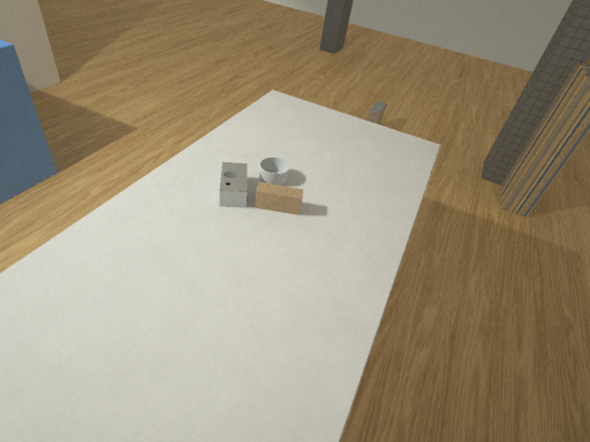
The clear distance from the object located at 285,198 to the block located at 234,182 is 18 mm.
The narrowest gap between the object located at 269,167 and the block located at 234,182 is 28 mm.
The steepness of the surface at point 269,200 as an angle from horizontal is 90 degrees.
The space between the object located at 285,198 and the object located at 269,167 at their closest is 53 mm.
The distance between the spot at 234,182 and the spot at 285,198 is 111 mm.
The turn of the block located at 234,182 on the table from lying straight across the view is 85 degrees.
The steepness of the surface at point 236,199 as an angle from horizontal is 90 degrees.
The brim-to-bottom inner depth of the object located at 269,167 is 31 mm.
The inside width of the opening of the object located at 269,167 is 65 mm.
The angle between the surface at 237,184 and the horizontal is 1 degree.
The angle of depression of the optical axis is 41 degrees.
